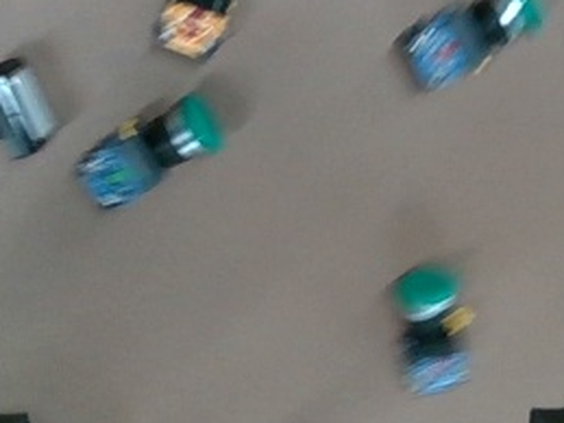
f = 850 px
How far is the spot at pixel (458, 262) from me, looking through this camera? 55.7 cm
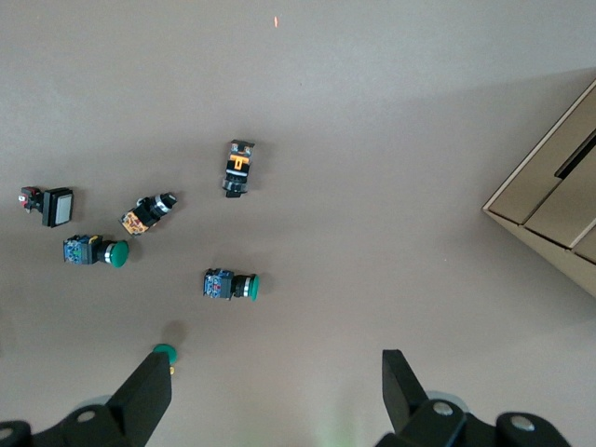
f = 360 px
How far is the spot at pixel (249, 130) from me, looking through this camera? 48.5 cm
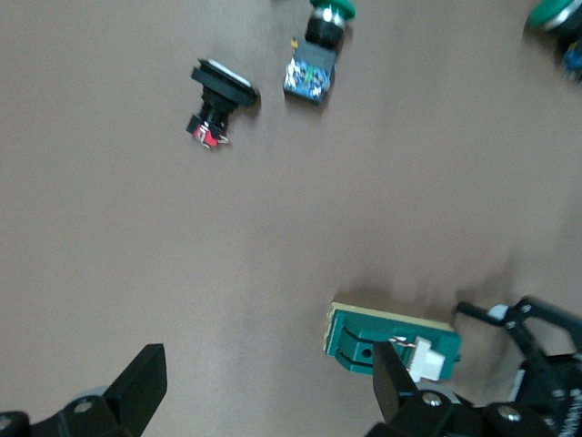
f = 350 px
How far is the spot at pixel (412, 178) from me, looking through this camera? 32.0 cm
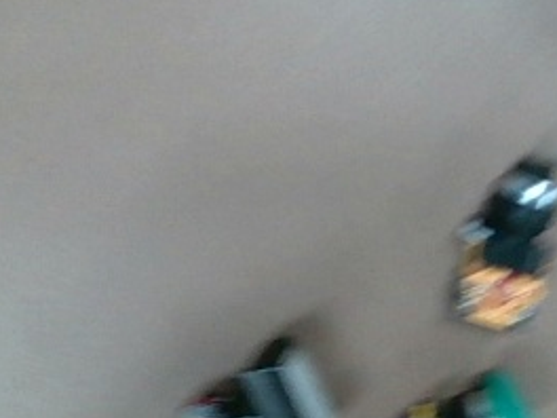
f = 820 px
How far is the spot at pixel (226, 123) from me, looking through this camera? 37.6 cm
